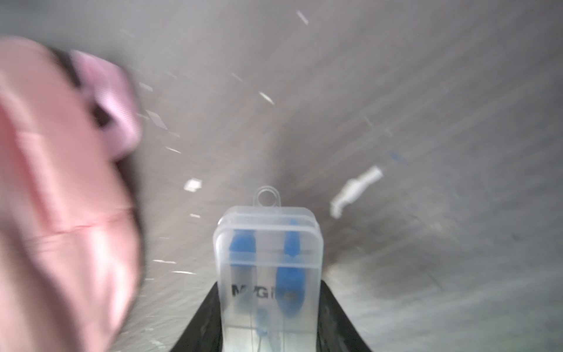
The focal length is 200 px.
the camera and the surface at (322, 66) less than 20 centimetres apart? Yes
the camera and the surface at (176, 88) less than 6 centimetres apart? No
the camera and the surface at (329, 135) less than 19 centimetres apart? Yes
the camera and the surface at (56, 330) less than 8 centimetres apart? No
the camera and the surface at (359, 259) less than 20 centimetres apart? Yes
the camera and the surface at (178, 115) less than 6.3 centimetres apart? No
